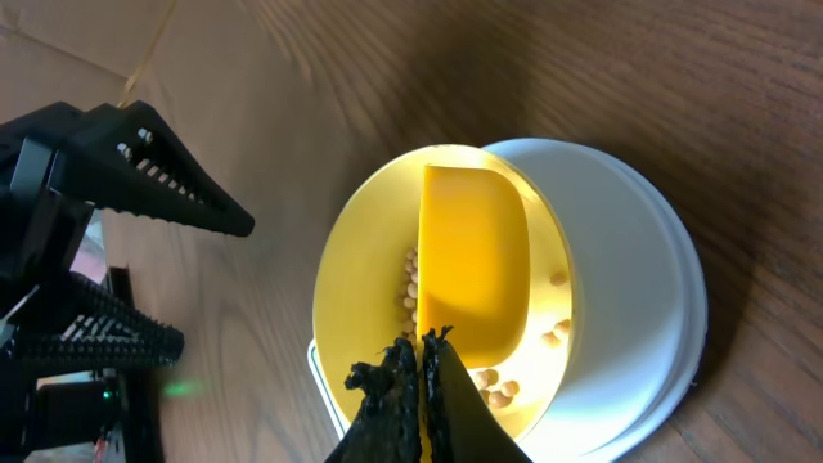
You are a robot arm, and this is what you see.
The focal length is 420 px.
Taking its longest dimension, the bright yellow scoop at [472, 245] measures about 6 cm.
In reality, the bright yellow scoop at [472, 245] is 3 cm wide.
Between the bright yellow scoop at [472, 245] and the scale at [641, 288], the one more in the foreground is the bright yellow scoop.
